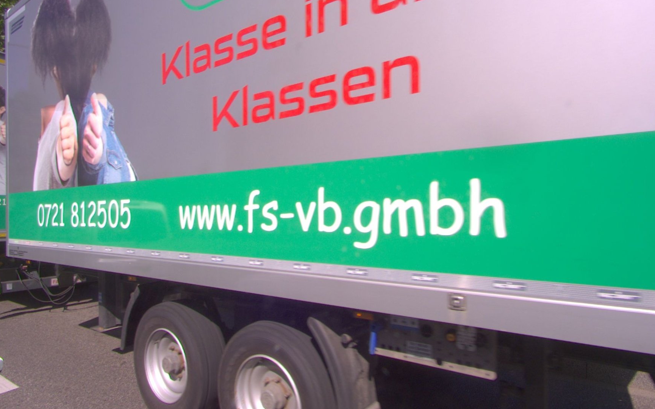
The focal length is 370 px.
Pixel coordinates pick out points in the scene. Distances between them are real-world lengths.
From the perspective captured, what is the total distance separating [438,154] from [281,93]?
3.21ft

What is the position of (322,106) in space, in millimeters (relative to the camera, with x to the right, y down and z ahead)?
(-22, -410, 1632)

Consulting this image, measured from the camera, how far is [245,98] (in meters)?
2.08

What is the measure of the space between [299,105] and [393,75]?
577 mm

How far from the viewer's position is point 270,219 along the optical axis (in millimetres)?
1998

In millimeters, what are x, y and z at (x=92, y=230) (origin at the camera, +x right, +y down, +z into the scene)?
(-3728, 398, 5937)

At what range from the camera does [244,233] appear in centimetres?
212

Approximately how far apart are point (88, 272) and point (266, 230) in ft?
17.1

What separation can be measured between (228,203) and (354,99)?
95 centimetres

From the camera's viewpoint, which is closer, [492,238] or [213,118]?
[492,238]

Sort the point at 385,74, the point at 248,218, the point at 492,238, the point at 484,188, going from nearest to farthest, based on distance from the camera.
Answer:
the point at 484,188 < the point at 385,74 < the point at 492,238 < the point at 248,218

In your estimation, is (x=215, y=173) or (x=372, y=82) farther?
(x=215, y=173)

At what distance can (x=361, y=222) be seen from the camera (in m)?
1.69

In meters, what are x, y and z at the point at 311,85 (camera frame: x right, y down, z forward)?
(-0.07, -0.51, 1.66)

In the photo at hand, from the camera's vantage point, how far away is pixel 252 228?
2.06 meters

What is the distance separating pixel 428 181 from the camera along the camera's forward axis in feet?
4.61

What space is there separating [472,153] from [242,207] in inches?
49.2

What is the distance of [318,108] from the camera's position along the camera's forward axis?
6.18 feet

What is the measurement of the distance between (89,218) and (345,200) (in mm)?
5740

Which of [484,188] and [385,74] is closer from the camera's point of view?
[484,188]

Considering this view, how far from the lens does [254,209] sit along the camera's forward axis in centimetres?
207

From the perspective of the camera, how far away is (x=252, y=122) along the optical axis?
2071mm

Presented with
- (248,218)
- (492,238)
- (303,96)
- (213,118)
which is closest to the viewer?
(492,238)
